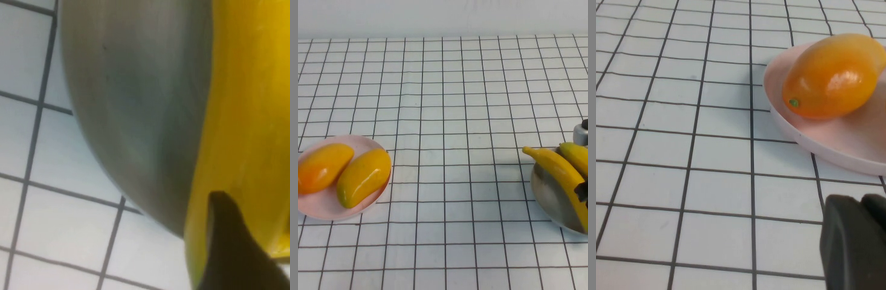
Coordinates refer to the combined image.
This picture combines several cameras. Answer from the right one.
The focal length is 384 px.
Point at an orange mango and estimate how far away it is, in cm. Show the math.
Position in the image: (836, 77)
Edge pixels: (798, 58), (872, 95)
Span in the image = √((872 − 798)² + (95 − 58)²) = 83 px
True span ≈ 6.6 cm
Distance = focal length × true span ÷ span in the image = 384 × 6.6 ÷ 83 = 30.5 cm
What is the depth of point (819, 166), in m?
0.296
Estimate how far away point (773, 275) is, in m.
0.230
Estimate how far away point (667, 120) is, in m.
0.333
